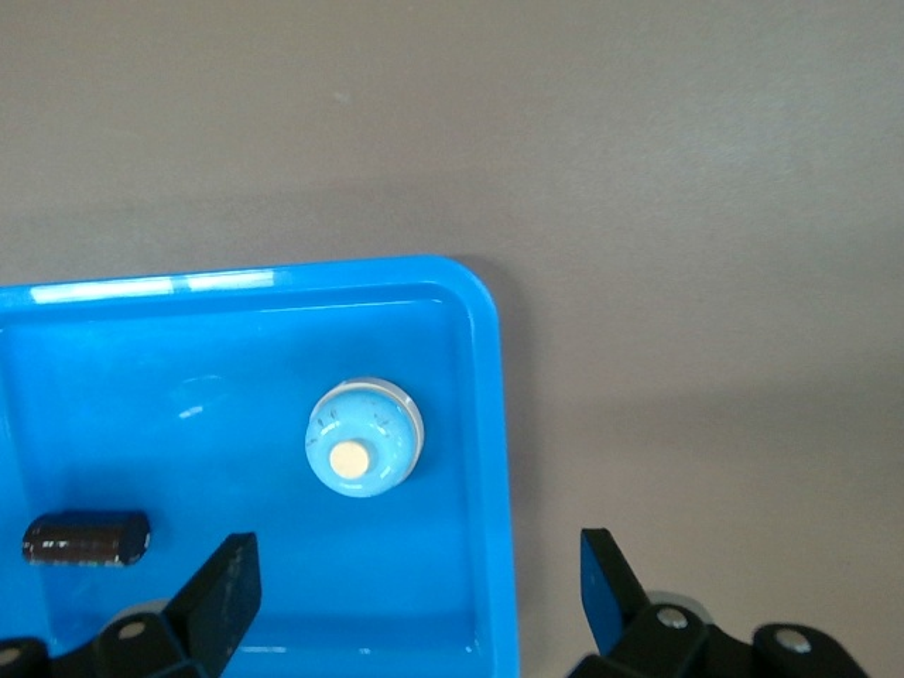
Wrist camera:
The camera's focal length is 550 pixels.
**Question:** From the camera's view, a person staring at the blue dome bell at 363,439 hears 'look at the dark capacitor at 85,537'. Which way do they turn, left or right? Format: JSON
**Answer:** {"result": "left"}

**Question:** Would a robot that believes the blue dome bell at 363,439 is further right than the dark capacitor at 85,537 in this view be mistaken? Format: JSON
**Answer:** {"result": "no"}

